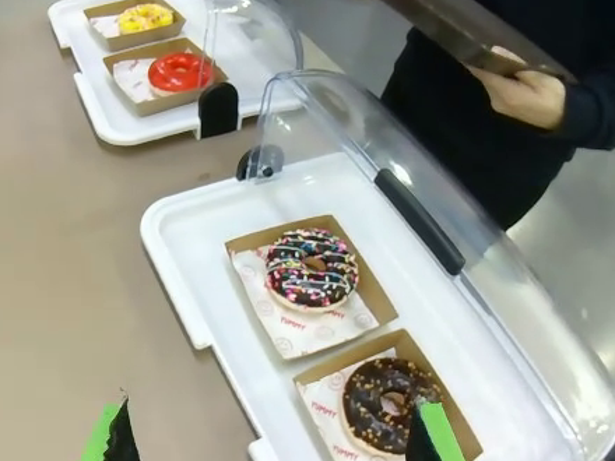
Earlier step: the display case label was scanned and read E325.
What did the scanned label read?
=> The scanned label read E325.
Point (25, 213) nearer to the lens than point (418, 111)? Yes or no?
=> yes
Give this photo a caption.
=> Decorated donuts in cardboard trays sit in white display cases with clear lids.
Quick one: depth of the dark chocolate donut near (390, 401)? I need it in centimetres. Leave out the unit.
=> 43.2
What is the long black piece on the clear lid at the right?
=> It looks like a black handle attached to the clear lid.
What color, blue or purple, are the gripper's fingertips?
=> Green
